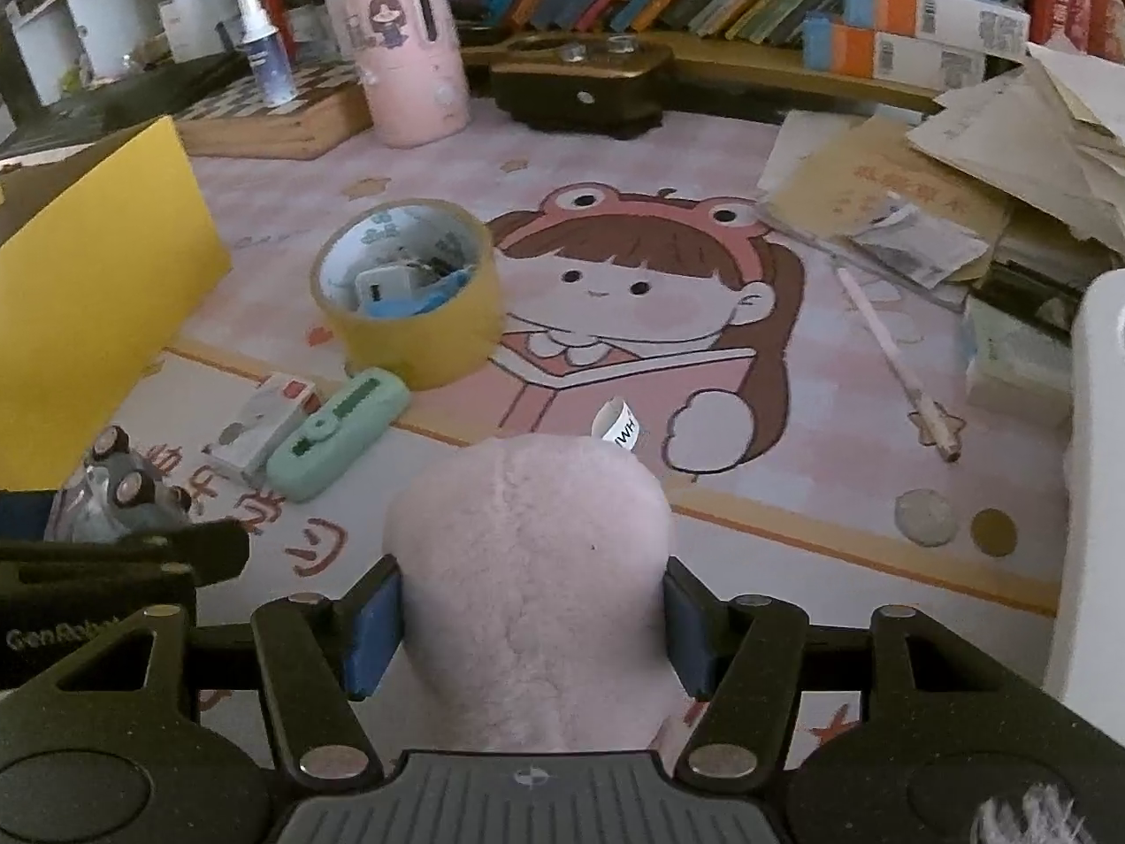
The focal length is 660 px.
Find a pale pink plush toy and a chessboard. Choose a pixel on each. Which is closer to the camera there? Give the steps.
Pale pink plush toy: at (529, 549), depth ≈ 12.0 cm
Chessboard: at (229, 122), depth ≈ 55.4 cm
Comparison: 12.0 < 55.4
Closer to the camera: pale pink plush toy
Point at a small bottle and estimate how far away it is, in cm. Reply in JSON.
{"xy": [264, 46], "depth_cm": 49.0}
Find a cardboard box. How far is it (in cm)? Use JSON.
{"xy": [22, 321], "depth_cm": 25.3}
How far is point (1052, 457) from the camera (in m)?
0.207
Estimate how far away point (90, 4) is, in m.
0.886
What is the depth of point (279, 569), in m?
0.237
